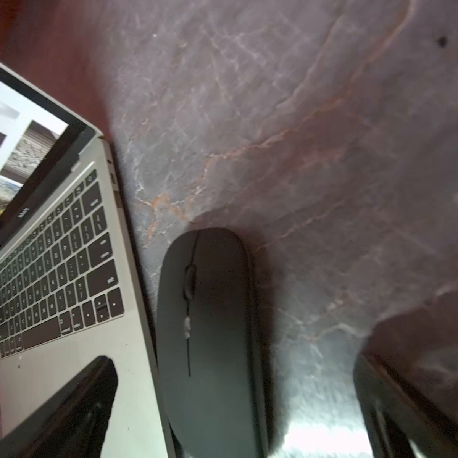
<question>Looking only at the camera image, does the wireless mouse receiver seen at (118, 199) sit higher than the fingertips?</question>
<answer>yes</answer>
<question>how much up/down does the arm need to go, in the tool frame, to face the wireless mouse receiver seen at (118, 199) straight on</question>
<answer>2.2 cm up</answer>
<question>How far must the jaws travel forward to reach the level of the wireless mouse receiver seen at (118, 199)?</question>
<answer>~10.4 cm</answer>
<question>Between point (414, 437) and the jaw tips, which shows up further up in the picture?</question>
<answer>the jaw tips</answer>
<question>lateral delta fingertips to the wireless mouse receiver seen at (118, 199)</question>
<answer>8.0 cm left</answer>
